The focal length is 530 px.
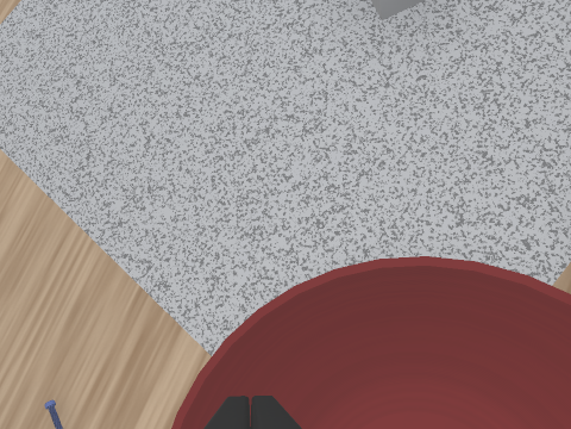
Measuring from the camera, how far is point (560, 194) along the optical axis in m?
0.211

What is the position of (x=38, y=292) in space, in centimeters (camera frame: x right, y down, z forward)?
(-12.2, 3.9, 25.3)

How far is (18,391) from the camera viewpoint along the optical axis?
0.240 m

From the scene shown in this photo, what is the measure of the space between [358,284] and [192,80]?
14.8cm

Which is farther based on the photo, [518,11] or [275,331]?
[518,11]

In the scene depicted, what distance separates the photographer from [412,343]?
0.193 m

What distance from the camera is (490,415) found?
190 millimetres

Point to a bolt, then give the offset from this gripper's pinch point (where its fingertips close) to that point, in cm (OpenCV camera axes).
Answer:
(54,414), offset (-9.4, 3.4, 8.3)

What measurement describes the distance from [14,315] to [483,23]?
0.260 meters

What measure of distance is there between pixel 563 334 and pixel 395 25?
0.505ft

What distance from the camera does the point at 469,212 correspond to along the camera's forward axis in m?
0.217

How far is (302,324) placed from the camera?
18.5 centimetres

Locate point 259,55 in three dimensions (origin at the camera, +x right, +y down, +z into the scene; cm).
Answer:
(-1.3, -7.9, 26.2)

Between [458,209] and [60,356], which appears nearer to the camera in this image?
[458,209]

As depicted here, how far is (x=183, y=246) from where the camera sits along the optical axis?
242 mm

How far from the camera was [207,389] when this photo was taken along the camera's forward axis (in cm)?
17.5

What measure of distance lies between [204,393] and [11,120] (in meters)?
0.205

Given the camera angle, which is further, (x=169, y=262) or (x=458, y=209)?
(x=169, y=262)
